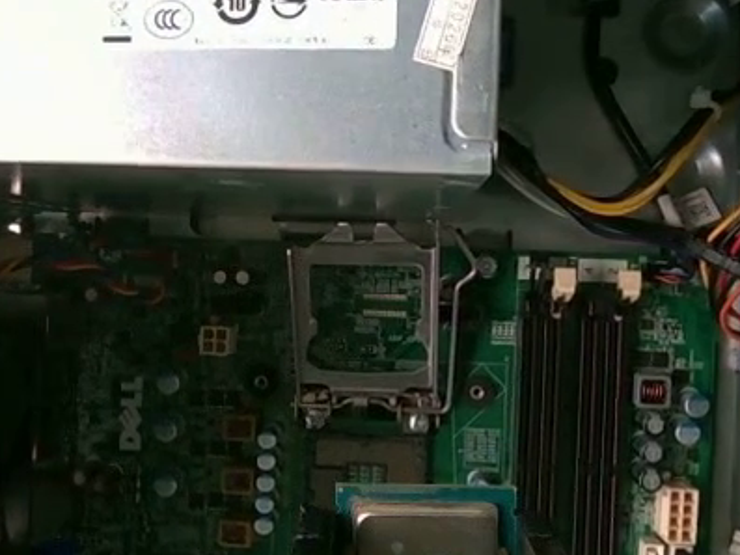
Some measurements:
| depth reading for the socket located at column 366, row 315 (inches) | 10.1 |
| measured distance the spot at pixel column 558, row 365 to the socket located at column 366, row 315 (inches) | 2.6 |
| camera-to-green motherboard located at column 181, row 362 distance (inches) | 10.2 |
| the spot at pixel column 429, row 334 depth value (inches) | 9.6 |
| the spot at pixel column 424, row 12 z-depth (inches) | 4.4 |
